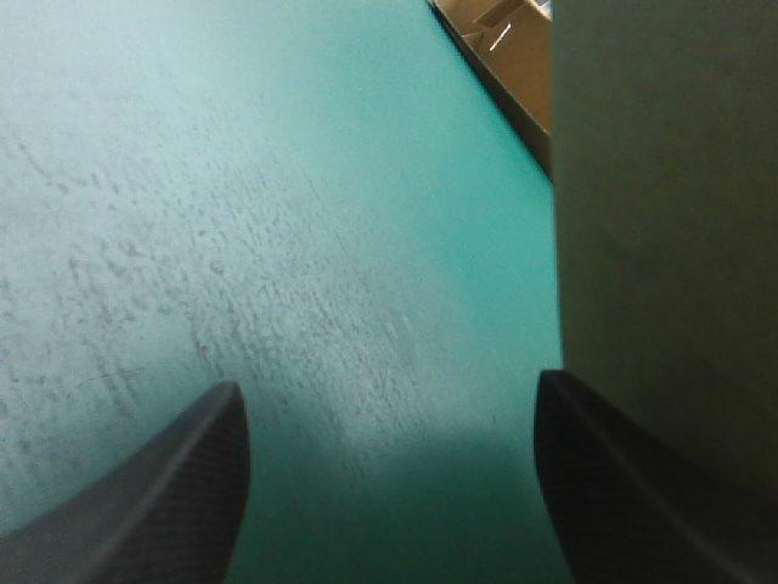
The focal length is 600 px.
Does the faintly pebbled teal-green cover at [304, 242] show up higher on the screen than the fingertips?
Yes
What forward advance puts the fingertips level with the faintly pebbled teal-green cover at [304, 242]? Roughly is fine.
12 in
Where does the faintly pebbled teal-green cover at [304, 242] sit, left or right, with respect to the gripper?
Left
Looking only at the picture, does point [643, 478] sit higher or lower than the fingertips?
Lower
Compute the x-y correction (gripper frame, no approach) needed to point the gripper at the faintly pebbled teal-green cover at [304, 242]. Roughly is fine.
Left by 2 in / down by 3 in
